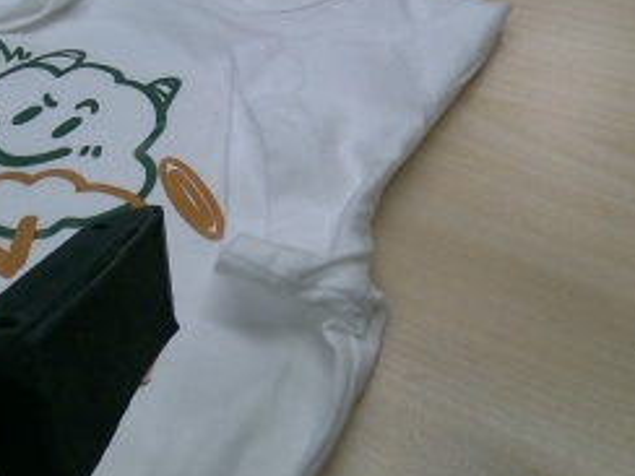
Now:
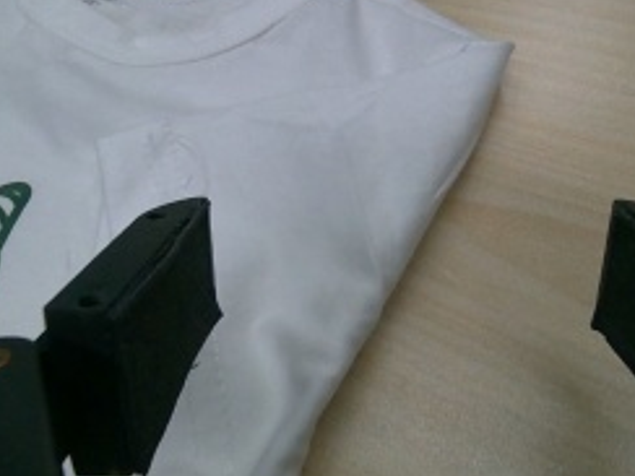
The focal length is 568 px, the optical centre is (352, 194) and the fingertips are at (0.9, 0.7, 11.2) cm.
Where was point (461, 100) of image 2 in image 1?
[476, 31]
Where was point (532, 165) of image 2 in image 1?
[528, 80]
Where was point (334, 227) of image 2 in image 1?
[392, 94]
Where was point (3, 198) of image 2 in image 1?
[163, 85]
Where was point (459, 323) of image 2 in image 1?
[472, 155]
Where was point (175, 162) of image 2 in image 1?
[283, 64]
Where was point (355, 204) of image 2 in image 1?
[405, 82]
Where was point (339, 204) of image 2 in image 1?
[395, 82]
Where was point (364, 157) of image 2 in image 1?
[411, 61]
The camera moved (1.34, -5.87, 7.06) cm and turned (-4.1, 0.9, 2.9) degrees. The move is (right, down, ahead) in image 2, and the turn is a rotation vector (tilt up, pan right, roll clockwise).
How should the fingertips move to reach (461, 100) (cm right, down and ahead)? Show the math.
Match in image 1: (476, 31)
Lens distortion: small
With the camera's turn undone = (476, 31) rotated by (4.1, -0.9, -2.9) degrees = (460, -19)
Parallax in y = -19 − 100 = -119 px
Pixels from centre = -19 − 194 = -213 px
Depth = (focal length × move down − pixels from centre × move ahead) / parallax = (568 × (-5.87) − (-213) × 7.06) / (-119) = (-3334.16 − (-1503.78)) / (-119) = -1830.38 / (-119) = 15.4 cm
Right of the camera = (x − centre x) × depth / focal length = (461 − 352) × 15.4 / 568 = 3.0 cm
Down from the camera = (y − centre y) × depth / focal length = (100 − 194) × 15.4 / 568 = -2.5 cm
From the fingertips = (right, down, depth) − fingertips = (3.0, -2.5, 15.4) − (0.9, 0.7, 11.2) = (2.1, -3.2, 4.2) cm
Between the fingers? no
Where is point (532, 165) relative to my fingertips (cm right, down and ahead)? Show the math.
Match in image 1: (528, 80)
Lens distortion: small
With the camera's turn undone = (528, 80) rotated by (4.1, -0.9, -2.9) degrees = (514, 29)
Parallax in y = 29 − 165 = -136 px
Pixels from centre = 29 − 194 = -165 px
Depth = (focal length × move down − pixels from centre × move ahead) / parallax = (568 × (-5.87) − (-165) × 7.06) / (-136) = (-3334.16 − (-1164.9)) / (-136) = -2169.26 / (-136) = 16.0 cm
Right of the camera = (x − centre x) × depth / focal length = (532 − 352) × 16.0 / 568 = 5.1 cm
Down from the camera = (y − centre y) × depth / focal length = (165 − 194) × 16.0 / 568 = -0.8 cm
From the fingertips = (right, down, depth) − fingertips = (5.1, -0.8, 16.0) − (0.9, 0.7, 11.2) = (4.2, -1.5, 4.8) cm
Between the fingers? no
